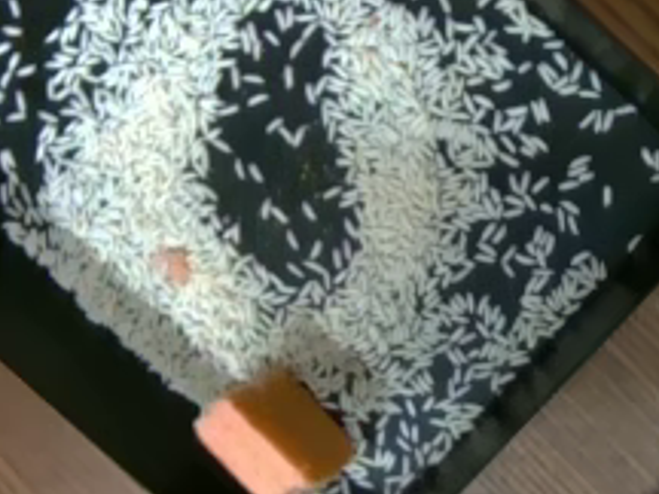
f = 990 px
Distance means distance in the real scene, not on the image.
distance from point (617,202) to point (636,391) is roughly 6 centimeters
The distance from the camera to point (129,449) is 32 centimeters.
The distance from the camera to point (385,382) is 32 centimeters.
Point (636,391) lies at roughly 30 centimeters from the camera.
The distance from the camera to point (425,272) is 31 centimeters.
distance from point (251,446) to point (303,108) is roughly 10 centimeters
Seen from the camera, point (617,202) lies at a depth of 29 centimeters.
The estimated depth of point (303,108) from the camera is 32 centimeters.
